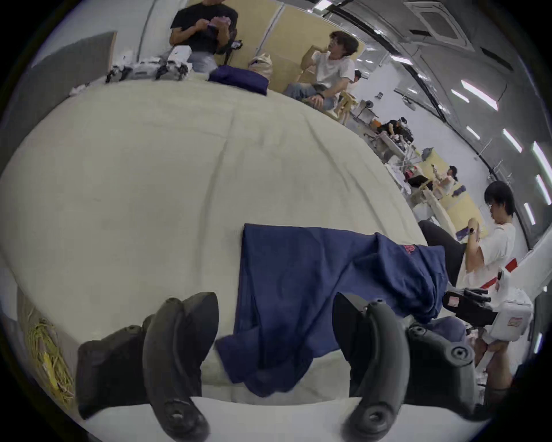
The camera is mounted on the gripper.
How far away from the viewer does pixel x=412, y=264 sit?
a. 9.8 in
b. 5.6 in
a
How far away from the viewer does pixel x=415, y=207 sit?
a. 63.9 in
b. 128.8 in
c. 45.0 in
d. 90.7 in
d
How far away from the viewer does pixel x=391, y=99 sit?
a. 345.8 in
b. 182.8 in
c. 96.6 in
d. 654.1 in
b
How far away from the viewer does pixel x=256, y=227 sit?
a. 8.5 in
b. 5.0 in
a
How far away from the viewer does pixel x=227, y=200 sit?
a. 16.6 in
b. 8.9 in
b
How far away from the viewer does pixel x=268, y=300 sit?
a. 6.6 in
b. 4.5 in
a
